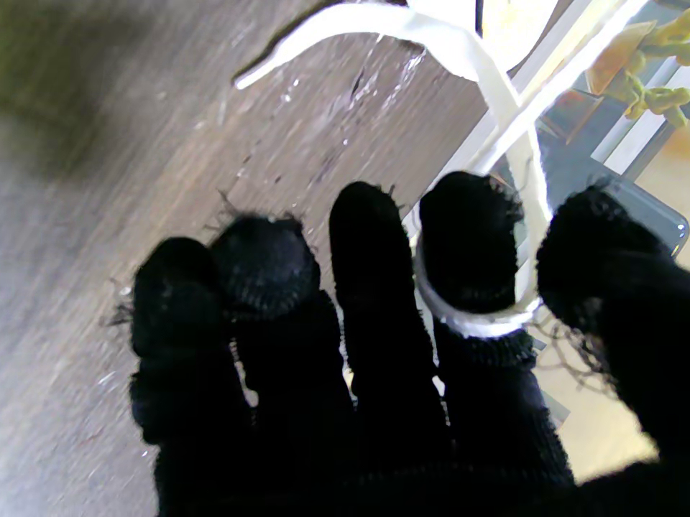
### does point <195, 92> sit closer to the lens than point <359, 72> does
yes

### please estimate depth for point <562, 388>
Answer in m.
0.508m

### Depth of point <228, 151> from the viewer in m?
0.153m

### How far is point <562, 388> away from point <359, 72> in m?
0.506m

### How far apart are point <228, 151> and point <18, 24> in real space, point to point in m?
0.078m

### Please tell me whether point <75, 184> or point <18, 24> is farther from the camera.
point <75, 184>

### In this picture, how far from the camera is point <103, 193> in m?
0.118m

